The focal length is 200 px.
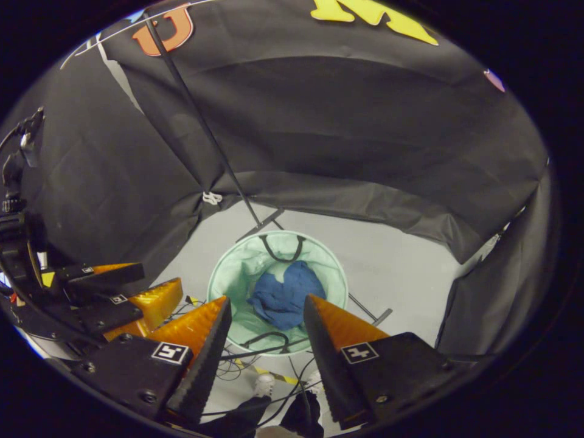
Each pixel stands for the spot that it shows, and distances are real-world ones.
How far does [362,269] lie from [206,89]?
40.64 inches

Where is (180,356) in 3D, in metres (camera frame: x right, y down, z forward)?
(-0.046, 0.069, 0.055)

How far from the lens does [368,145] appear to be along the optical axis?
0.597 m

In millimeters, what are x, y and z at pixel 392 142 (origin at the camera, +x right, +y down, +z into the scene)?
(347, -291, 553)

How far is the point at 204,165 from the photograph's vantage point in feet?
2.480

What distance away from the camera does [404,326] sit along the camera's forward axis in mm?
686

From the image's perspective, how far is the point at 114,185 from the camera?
2.221 feet

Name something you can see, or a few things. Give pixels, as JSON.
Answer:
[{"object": "black stand pole", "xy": [208, 131]}, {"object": "crumpled blue garment", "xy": [285, 294]}, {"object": "round pale-green laundry hamper", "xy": [229, 274]}]

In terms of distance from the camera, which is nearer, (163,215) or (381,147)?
(381,147)

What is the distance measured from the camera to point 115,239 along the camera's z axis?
2.508 feet

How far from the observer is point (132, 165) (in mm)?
674

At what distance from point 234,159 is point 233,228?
0.524 metres

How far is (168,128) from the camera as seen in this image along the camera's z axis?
55.2 cm

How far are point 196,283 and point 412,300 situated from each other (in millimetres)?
1198

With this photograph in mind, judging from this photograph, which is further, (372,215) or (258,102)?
(372,215)

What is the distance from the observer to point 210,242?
1.115m

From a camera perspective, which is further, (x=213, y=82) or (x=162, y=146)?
(x=162, y=146)

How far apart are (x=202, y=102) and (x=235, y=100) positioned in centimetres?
10.8
